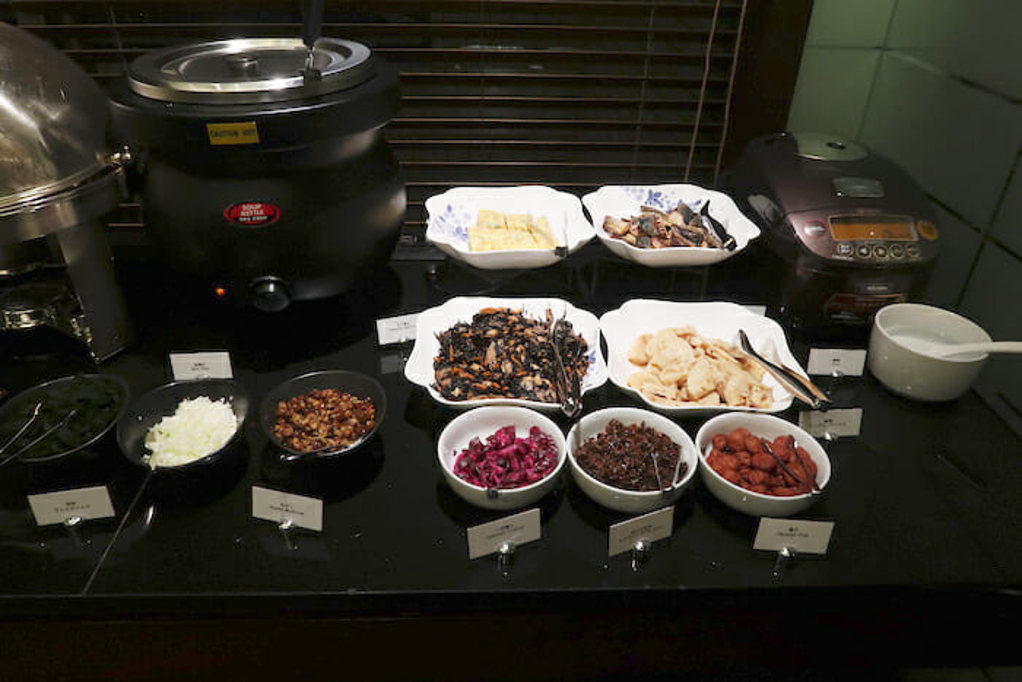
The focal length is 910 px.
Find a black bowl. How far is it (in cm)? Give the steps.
Location: (168, 406)
Edge pixels: (117, 437), (247, 396)
Size in pixels = sqrt((247 - 117)^2 + (437 - 396)^2) = 136 px
Real size ≈ 12.7 cm
Depth = focal length * real size / size in pixels = 910 * 12.7 / 136 = 85.0 cm
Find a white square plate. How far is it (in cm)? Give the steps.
Location: (475, 305)
Edge pixels: (412, 348), (599, 339)
Size in pixels = sqrt((599 - 412)^2 + (348 - 339)^2) = 187 px
Real size ≈ 19.5 cm
Depth = focal length * real size / size in pixels = 910 * 19.5 / 187 = 94.9 cm
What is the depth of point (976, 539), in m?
0.781
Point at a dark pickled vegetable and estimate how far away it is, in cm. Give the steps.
Location: (631, 457)
Edge pixels: (575, 450), (686, 465)
Size in pixels = sqrt((686 - 575)^2 + (465 - 450)^2) = 112 px
Real size ≈ 9.8 cm
Depth = focal length * real size / size in pixels = 910 * 9.8 / 112 = 79.6 cm
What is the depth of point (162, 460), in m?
0.790
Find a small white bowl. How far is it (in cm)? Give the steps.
Location: (666, 203)
Edge pixels: (586, 209), (758, 234)
Size in pixels = sqrt((758 - 586)^2 + (234 - 209)^2) = 174 px
Real size ≈ 21.3 cm
Depth = focal length * real size / size in pixels = 910 * 21.3 / 174 = 111.4 cm
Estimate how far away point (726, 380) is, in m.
0.886
